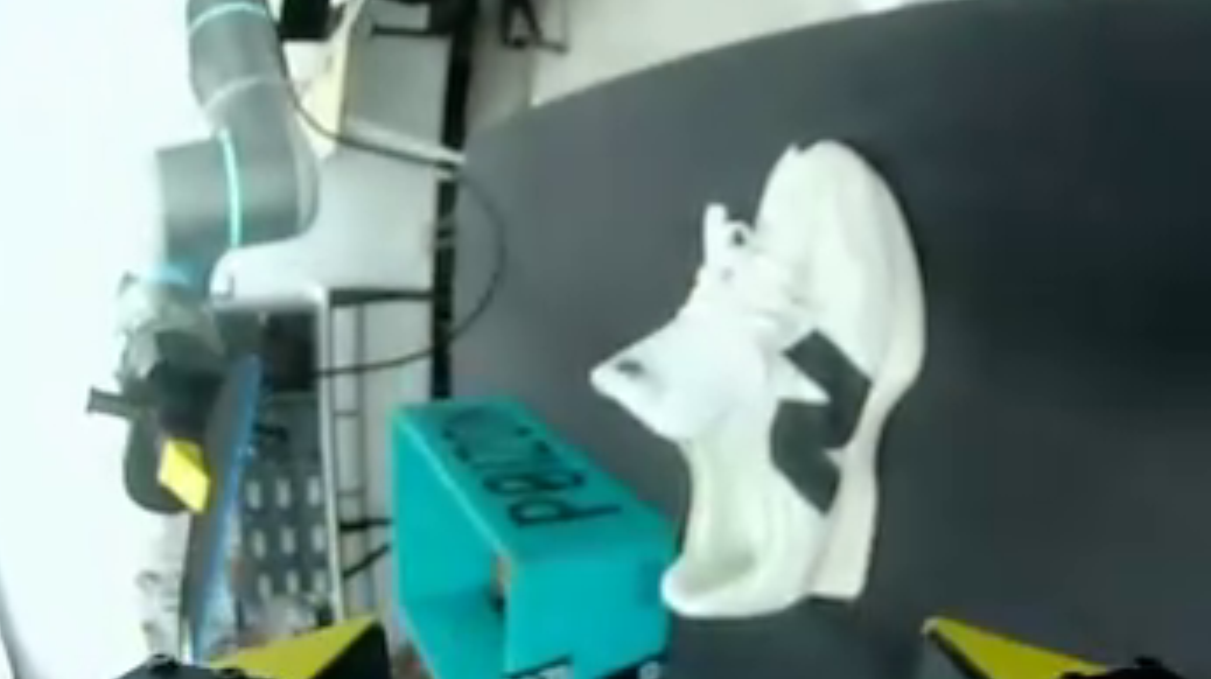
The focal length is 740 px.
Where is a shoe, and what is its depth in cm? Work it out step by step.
Location: (778, 376)
Endpoints: (735, 220), (809, 591)
Size in pixels = sqrt((809 - 735)^2 + (591 - 220)^2) = 378 px
True size ≈ 22.6 cm
Distance = focal length * true size / size in pixels = 740 * 22.6 / 378 = 44.2 cm
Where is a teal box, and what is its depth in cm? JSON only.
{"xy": [530, 561], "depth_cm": 54.7}
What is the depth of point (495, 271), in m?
0.964
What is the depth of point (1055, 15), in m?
0.321
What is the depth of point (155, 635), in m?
2.769
